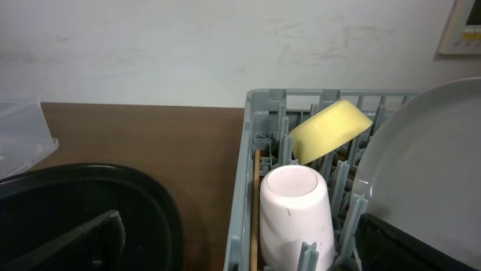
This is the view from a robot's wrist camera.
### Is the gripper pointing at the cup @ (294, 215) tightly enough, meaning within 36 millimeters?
nope

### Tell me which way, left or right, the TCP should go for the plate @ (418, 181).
right

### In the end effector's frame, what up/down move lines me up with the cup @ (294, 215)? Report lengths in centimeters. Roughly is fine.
7 centimeters down

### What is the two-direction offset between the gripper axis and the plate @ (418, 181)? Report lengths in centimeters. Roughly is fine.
17 centimeters right / 6 centimeters down

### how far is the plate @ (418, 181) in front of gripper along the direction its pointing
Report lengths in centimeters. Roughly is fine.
12 centimeters

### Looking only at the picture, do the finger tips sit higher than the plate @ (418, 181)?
nope

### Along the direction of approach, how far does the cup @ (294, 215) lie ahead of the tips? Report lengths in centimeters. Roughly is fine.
8 centimeters

